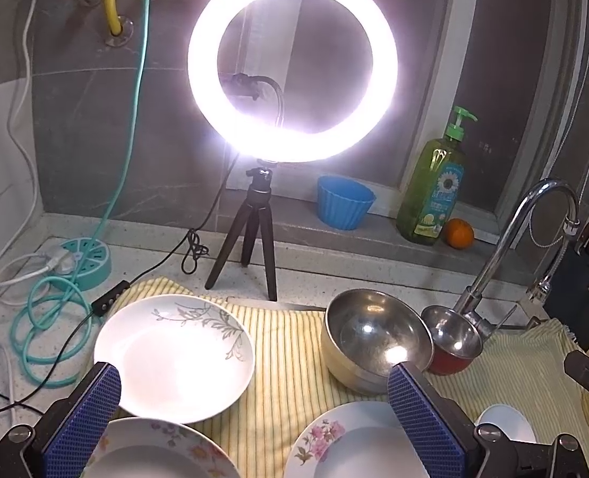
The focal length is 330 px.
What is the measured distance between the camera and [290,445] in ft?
0.949

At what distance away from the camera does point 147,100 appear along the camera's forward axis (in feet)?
1.446

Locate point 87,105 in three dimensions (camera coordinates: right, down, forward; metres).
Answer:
(-0.329, -0.231, 0.426)

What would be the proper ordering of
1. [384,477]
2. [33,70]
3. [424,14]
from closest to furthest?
1. [384,477]
2. [33,70]
3. [424,14]

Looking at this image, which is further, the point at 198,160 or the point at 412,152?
the point at 412,152

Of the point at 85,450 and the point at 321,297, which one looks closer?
the point at 85,450

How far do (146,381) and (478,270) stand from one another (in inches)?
27.45

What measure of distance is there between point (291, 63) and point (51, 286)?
57.0 cm

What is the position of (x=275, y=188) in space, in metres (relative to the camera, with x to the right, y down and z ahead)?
(-0.038, -0.104, 0.665)

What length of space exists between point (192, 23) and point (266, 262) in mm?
385

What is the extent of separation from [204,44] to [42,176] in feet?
1.369

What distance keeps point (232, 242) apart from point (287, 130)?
18.5cm

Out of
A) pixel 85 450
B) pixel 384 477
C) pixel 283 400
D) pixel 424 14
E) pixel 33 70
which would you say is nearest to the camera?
pixel 85 450

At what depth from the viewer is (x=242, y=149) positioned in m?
0.395

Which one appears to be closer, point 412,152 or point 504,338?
point 504,338

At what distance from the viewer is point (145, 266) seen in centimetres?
52.1

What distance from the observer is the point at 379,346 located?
40.2 centimetres

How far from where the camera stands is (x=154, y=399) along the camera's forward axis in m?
0.290

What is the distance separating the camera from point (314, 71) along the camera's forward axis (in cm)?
56.1

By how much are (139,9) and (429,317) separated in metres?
0.639

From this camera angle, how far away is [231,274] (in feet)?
1.837

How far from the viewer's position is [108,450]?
0.696 feet

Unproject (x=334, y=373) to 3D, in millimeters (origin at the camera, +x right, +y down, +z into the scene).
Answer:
(49, 153, 352)
